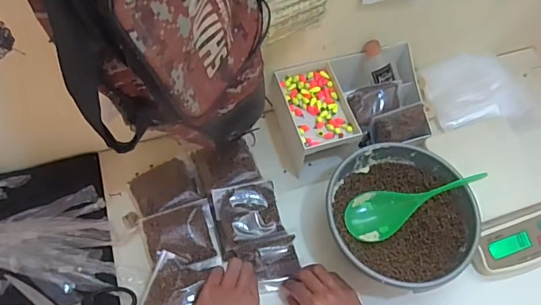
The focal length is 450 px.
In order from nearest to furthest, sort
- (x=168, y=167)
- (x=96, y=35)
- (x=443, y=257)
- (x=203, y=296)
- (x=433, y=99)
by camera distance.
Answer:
(x=96, y=35), (x=203, y=296), (x=443, y=257), (x=168, y=167), (x=433, y=99)

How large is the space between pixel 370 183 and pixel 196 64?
36.1 centimetres

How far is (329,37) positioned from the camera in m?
0.673

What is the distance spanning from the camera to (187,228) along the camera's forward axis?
0.631 meters

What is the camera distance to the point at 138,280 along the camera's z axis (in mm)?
626

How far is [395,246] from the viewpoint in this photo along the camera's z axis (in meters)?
0.625

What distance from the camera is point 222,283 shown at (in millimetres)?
559

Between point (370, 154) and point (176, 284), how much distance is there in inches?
12.56

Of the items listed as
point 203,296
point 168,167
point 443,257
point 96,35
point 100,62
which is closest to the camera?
point 96,35

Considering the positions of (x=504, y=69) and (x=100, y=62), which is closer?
(x=100, y=62)

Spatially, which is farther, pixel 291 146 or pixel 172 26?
pixel 291 146

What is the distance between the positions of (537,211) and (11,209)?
2.509ft

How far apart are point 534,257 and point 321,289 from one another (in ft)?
1.082

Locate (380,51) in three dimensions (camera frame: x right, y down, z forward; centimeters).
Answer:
(17.2, -15.8, 70.4)

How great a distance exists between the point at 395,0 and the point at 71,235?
569 millimetres

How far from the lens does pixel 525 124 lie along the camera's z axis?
2.373 feet

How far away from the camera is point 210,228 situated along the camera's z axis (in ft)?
2.129

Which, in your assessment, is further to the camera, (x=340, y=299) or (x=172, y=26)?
(x=340, y=299)

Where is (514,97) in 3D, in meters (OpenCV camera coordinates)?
(0.408, -0.091, 0.750)

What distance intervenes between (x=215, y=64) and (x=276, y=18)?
0.419 feet

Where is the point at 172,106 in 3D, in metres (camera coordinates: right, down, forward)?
(-0.085, -0.040, 0.393)

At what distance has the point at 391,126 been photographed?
2.314 ft

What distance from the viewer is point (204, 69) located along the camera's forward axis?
415 millimetres
